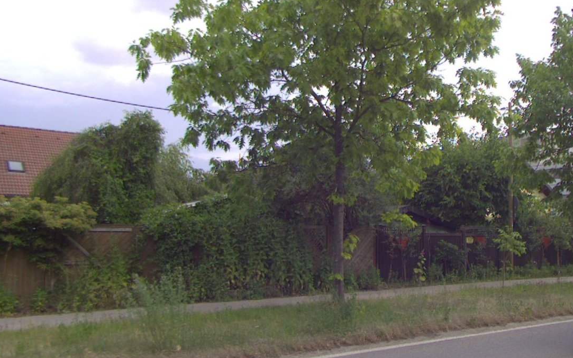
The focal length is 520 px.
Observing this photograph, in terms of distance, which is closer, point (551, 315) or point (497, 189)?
point (551, 315)

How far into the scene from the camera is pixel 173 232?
13760mm

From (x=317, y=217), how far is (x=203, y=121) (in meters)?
7.17

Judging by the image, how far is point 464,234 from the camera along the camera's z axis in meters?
18.8

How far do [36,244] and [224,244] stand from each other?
4425 millimetres

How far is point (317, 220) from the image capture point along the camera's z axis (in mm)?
15955

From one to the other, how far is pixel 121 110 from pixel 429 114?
1025cm

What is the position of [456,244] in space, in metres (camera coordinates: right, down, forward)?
(6.00, 2.21, 17.83)

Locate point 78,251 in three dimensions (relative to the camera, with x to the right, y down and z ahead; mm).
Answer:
(-4688, 1613, 12245)

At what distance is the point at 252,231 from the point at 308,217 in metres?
2.63

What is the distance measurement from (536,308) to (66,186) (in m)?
12.8

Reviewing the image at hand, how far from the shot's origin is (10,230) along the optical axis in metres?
12.1

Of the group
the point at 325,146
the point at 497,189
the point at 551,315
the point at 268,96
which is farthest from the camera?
the point at 497,189

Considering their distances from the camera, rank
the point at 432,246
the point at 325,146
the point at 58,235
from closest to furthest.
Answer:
1. the point at 325,146
2. the point at 58,235
3. the point at 432,246

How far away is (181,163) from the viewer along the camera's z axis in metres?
18.8

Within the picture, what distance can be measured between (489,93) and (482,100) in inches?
6.7

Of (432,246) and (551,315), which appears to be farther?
(432,246)

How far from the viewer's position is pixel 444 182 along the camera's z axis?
63.0ft

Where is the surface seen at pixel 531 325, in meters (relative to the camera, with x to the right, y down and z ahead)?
(3.73, 2.14, 7.50)

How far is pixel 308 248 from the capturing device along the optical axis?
599 inches

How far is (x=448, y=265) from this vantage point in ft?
59.3

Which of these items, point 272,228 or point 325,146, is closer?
point 325,146

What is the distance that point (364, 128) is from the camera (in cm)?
1029
